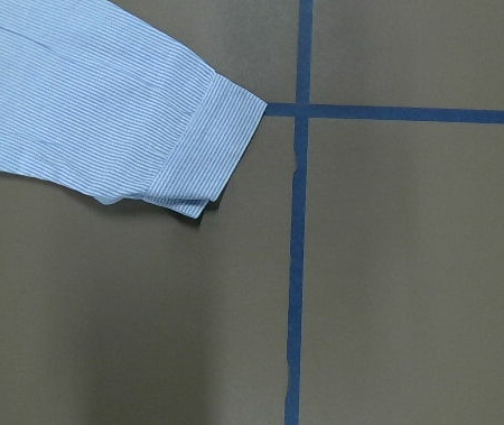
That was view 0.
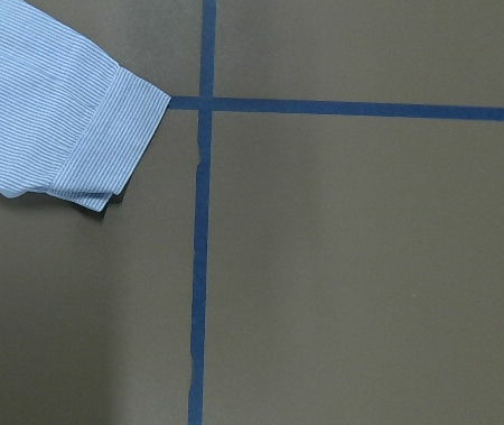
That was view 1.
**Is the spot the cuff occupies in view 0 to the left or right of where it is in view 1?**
Right

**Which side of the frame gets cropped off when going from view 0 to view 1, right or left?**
Left

